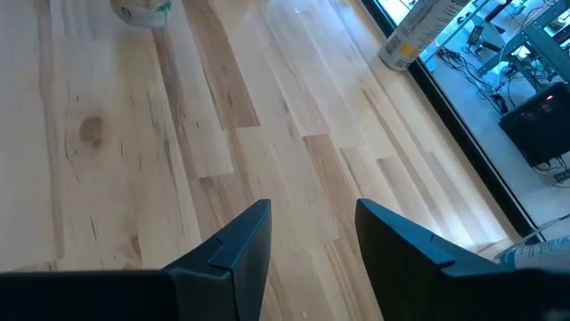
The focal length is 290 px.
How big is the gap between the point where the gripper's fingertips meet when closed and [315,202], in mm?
184

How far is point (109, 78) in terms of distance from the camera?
26.9cm

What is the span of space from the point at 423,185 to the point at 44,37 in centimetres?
43.5

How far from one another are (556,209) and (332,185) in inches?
108.21

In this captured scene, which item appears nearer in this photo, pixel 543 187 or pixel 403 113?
pixel 403 113

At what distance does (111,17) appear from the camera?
307mm

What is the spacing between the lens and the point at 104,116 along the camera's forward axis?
249 millimetres

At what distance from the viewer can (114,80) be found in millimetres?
270

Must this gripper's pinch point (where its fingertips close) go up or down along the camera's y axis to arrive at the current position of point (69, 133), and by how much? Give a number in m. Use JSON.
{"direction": "up", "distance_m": 0.040}

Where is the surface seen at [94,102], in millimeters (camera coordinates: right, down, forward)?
(-172, -50, 252)

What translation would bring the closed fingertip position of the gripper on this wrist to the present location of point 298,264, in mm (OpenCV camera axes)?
(-3, 72, 143)

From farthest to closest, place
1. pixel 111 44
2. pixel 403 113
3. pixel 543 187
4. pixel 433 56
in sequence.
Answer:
pixel 433 56, pixel 543 187, pixel 403 113, pixel 111 44

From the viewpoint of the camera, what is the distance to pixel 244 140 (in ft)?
0.97

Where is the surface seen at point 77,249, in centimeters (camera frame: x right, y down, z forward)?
(-14.5, 6.0, 19.4)

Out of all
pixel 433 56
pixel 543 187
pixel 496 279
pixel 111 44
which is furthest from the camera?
pixel 433 56

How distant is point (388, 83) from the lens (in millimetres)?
458

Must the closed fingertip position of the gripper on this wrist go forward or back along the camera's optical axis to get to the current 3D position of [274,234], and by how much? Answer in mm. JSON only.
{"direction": "forward", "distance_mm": 148}

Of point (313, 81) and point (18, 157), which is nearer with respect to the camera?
point (18, 157)

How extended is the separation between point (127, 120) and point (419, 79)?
17.58 inches

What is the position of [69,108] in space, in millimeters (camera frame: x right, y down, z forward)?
(-186, -44, 240)

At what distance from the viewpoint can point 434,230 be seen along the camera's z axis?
1.103ft

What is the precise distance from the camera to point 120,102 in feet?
0.86

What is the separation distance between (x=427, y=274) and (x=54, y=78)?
31.4 cm

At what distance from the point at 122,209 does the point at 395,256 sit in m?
0.21

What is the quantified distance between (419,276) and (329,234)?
21.9 cm

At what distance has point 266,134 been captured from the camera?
31.0 centimetres

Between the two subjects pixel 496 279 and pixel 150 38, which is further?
pixel 150 38
